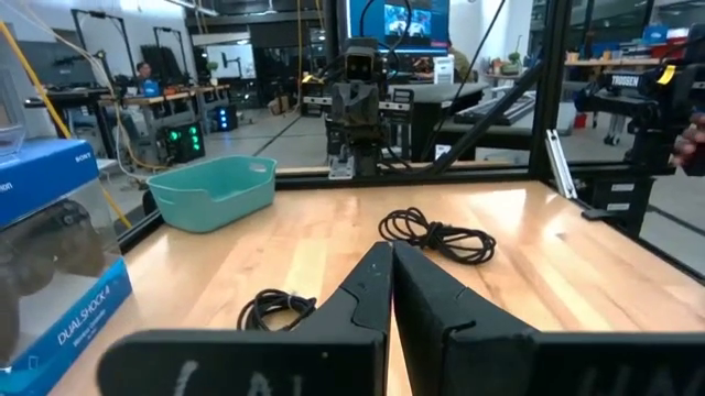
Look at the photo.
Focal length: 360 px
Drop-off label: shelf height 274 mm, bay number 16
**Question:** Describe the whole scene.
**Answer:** A black gripper points across a light wooden tabletop inside a dark metal frame, with bundles of black cable lying on it. Items also sit along the left side of the table. Behind it is a workshop with desks, screens, other robotic equipment and a person seated in the background.

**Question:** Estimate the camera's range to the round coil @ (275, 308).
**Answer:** ~37.2 centimetres.

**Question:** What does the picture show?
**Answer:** A robot gripper reaches over a wooden table with coiled black cables, a basket and a DualShock 4 box, in a busy workshop.

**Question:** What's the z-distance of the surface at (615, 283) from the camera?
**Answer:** ~39.4 centimetres.

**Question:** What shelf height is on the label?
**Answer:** 274 mm

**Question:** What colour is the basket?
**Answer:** The basket is teal green.

